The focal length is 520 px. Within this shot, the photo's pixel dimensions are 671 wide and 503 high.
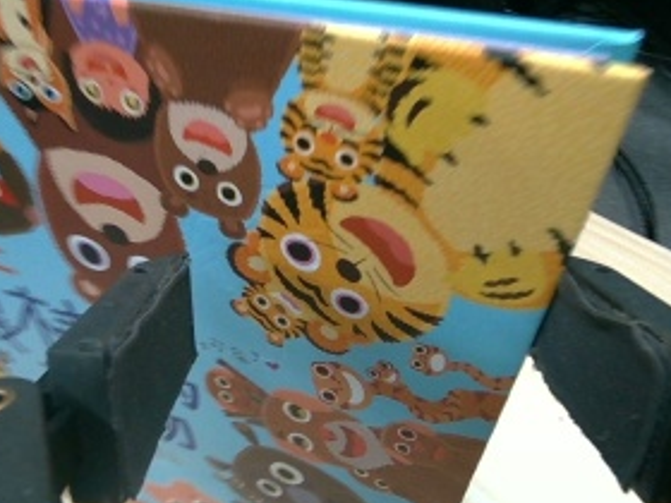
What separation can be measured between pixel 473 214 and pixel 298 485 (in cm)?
13.0

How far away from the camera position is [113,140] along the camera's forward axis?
98mm

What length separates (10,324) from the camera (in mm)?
183

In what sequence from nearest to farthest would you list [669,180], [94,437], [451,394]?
[94,437] → [451,394] → [669,180]

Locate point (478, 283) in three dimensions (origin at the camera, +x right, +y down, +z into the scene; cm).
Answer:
(2.4, 0.5, 8.9)

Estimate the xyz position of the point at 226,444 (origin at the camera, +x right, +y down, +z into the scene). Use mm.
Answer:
(-37, 65, 175)

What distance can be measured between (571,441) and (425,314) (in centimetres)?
24.5

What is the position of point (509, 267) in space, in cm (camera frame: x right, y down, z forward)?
(2.8, 0.3, 8.5)

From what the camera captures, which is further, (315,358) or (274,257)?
(315,358)

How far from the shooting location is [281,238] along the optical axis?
0.097 metres

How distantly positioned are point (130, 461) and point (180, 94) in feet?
0.190

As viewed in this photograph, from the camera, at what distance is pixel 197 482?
0.199 metres

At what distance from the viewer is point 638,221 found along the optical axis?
4.286 ft

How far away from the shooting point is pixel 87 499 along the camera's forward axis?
6.9 cm

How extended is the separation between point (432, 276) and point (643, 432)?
38 mm

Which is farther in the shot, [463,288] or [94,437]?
[463,288]

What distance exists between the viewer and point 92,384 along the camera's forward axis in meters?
0.065

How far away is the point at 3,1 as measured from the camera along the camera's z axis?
88 millimetres

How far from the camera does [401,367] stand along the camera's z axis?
0.358 feet

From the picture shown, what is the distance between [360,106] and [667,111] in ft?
6.116

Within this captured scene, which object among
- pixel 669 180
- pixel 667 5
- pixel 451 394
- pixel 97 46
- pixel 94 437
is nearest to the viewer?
pixel 94 437

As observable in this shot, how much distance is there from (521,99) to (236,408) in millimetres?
126
